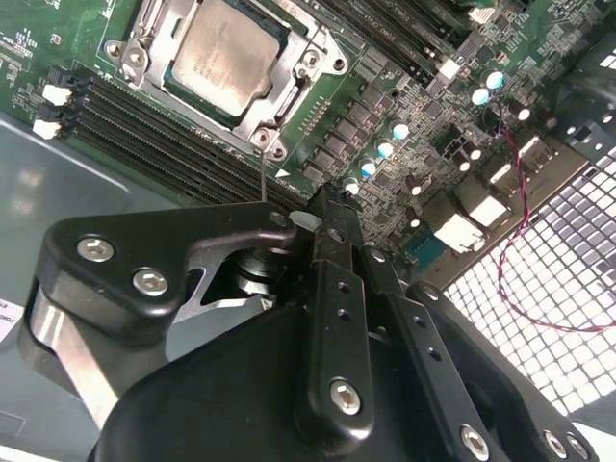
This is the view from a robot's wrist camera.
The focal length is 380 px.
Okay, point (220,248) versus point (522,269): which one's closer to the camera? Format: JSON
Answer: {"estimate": "point (220,248)"}
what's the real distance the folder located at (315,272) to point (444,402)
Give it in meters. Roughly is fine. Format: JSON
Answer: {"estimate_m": null}
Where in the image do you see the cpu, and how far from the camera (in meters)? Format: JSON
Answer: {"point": [226, 58], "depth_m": 0.18}
